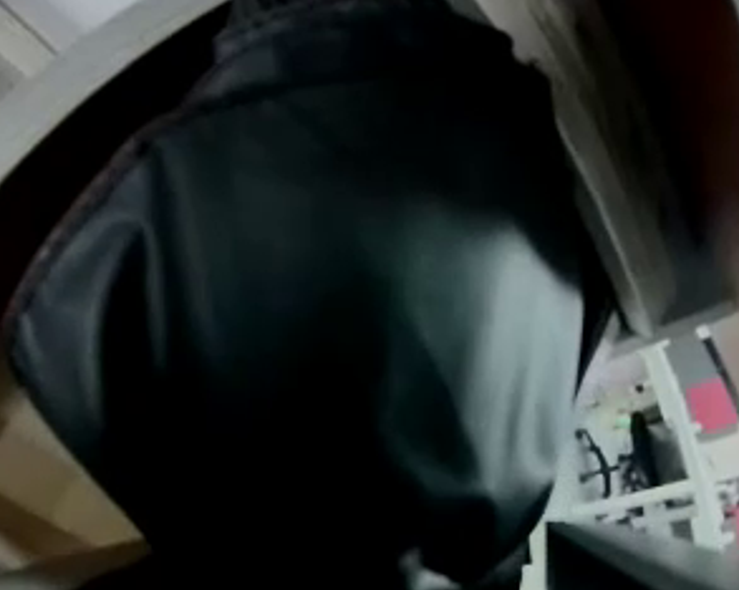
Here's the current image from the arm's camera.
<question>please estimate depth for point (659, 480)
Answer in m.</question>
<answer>~1.93 metres</answer>
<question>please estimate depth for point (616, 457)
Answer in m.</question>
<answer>~2.42 metres</answer>
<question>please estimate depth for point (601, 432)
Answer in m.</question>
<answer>~2.60 metres</answer>
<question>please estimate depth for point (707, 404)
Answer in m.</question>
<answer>~1.67 metres</answer>
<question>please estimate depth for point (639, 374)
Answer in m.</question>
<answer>~2.41 metres</answer>
